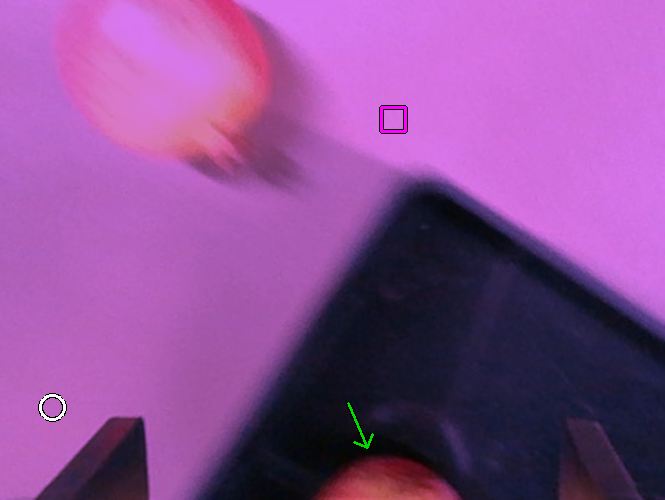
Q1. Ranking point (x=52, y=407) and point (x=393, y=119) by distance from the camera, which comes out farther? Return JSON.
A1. {"value": "point (x=52, y=407)"}

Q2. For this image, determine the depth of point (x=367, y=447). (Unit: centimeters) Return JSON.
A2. {"value_cm": 33.9}

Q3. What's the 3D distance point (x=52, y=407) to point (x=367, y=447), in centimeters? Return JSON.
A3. {"value_cm": 16.2}

